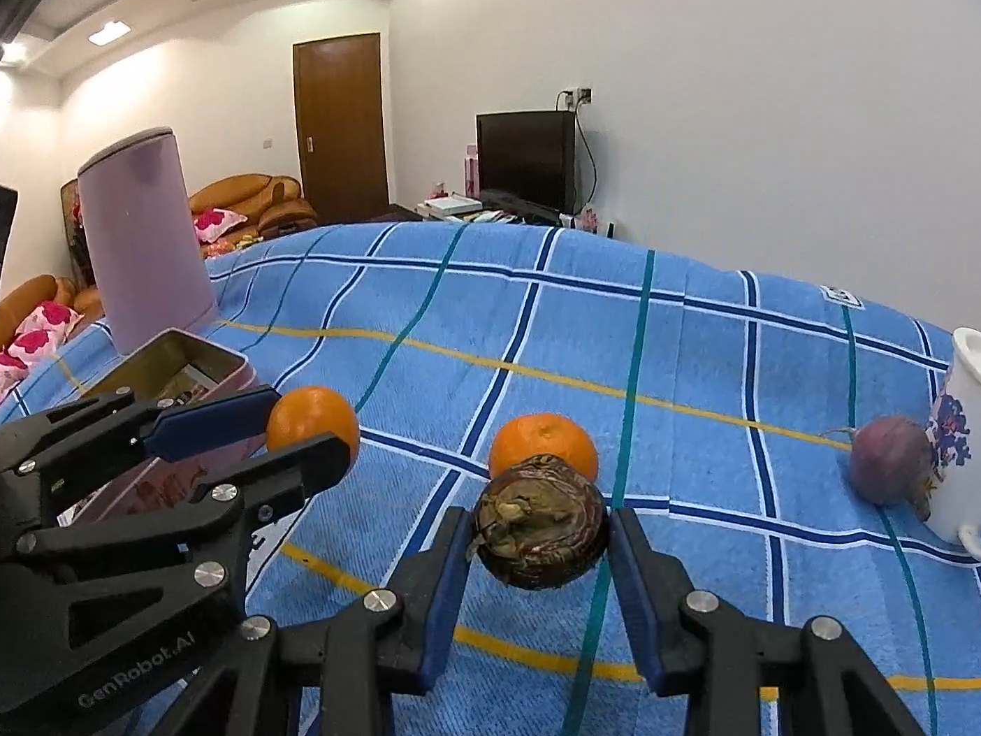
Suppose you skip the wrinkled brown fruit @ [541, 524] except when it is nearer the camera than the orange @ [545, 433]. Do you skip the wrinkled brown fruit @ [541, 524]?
no
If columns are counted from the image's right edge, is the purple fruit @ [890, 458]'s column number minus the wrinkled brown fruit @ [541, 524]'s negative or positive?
negative
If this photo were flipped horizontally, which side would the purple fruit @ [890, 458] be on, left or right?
left
